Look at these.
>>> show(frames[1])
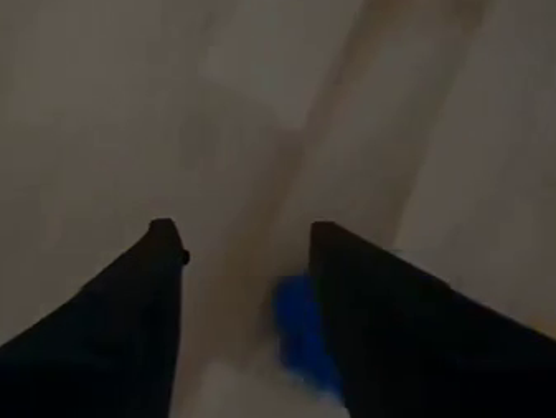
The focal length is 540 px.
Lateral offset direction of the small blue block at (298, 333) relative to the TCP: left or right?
right
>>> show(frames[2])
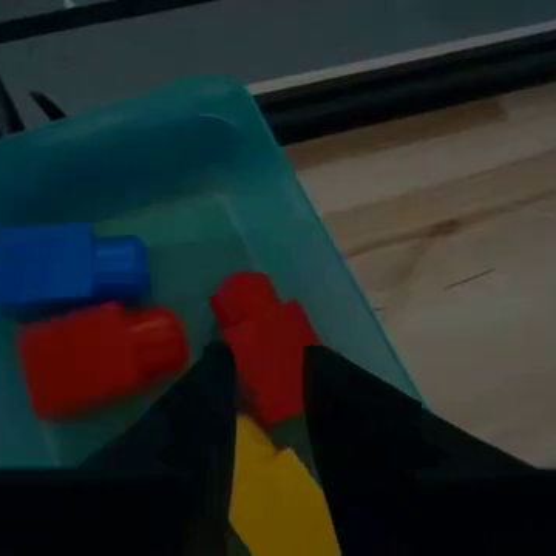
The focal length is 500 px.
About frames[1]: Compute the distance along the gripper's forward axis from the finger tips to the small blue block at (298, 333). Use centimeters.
about 4.3 centimeters
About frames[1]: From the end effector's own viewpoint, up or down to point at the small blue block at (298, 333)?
down
